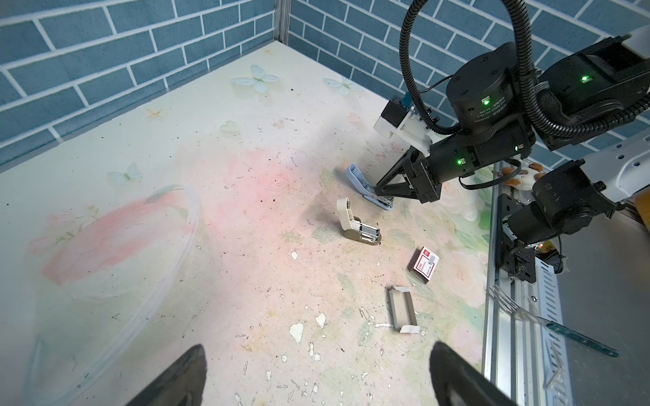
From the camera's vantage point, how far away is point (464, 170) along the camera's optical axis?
0.306 m

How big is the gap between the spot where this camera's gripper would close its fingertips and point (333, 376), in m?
0.223

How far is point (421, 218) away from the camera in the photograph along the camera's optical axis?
0.442 meters

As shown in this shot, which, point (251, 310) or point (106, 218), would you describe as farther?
point (106, 218)

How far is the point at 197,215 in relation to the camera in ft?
1.136

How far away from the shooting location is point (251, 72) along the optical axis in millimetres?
573

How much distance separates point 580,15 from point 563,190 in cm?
36.0

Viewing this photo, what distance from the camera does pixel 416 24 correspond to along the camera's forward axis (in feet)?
1.849

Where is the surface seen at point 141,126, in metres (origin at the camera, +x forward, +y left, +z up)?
(0.411, 0.315, 0.161)

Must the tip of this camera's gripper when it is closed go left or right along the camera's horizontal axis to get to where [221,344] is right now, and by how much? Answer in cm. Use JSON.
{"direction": "left", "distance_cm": 11.1}

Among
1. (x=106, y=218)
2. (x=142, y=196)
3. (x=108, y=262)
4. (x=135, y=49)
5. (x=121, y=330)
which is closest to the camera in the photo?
(x=121, y=330)

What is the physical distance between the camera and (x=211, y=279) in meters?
0.304

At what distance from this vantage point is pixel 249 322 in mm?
287

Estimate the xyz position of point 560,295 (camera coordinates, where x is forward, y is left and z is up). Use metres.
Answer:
(0.415, -0.446, -0.126)

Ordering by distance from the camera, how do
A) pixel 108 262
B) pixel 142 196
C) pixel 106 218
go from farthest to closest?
1. pixel 142 196
2. pixel 106 218
3. pixel 108 262

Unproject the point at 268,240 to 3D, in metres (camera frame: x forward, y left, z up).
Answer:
(0.350, 0.073, -0.028)

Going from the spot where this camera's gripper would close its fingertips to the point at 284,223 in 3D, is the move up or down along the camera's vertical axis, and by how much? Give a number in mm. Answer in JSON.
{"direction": "up", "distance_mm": 48}

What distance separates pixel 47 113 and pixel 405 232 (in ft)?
2.005

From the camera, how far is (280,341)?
285 mm

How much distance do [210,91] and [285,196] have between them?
30.6 centimetres

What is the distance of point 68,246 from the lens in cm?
28.9

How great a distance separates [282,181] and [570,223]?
1.523ft

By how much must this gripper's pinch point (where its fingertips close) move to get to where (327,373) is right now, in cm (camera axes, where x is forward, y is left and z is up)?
(18.4, -1.5, -12.1)

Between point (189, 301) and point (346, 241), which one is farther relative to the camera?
point (346, 241)

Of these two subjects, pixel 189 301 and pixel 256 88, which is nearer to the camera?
pixel 189 301

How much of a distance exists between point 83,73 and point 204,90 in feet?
0.619
